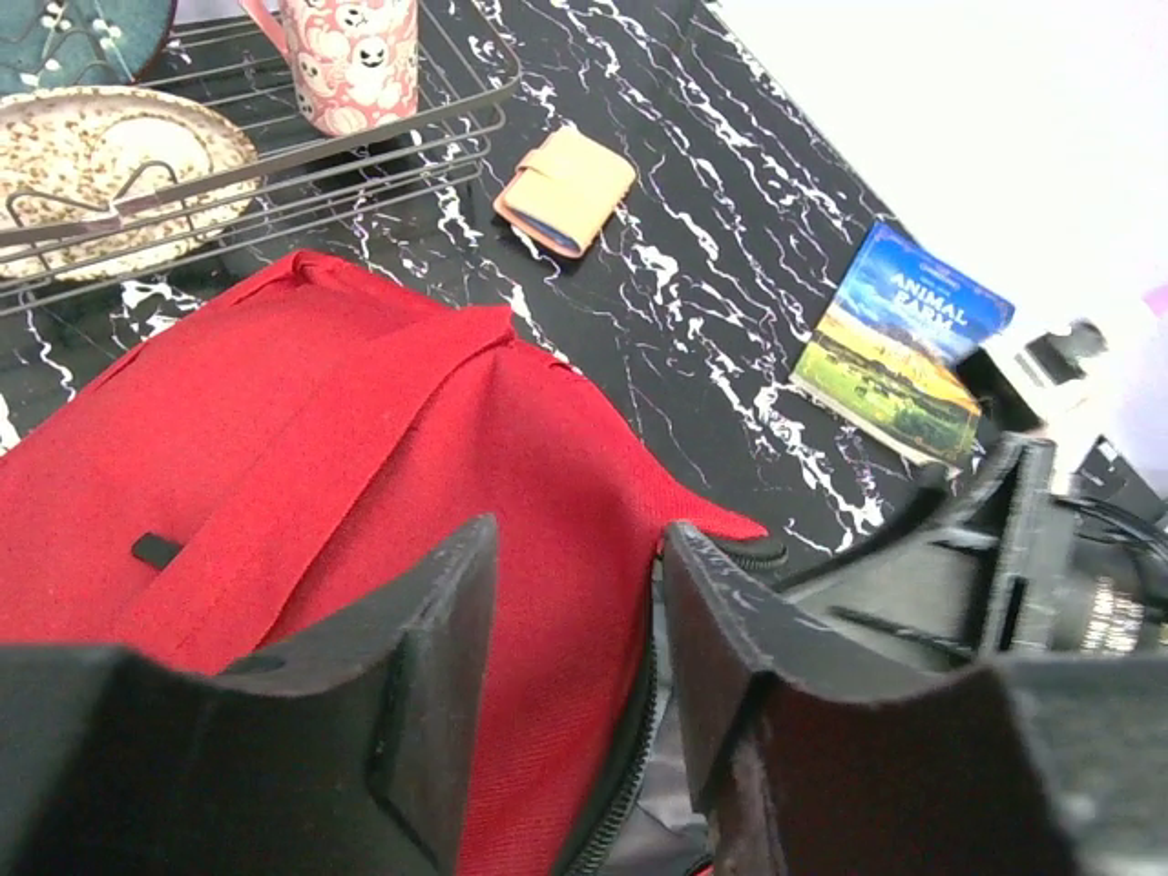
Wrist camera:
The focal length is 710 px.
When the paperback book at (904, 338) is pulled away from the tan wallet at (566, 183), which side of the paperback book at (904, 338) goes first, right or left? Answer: right
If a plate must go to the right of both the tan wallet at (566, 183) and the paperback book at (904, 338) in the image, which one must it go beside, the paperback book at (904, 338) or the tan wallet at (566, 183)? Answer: the paperback book
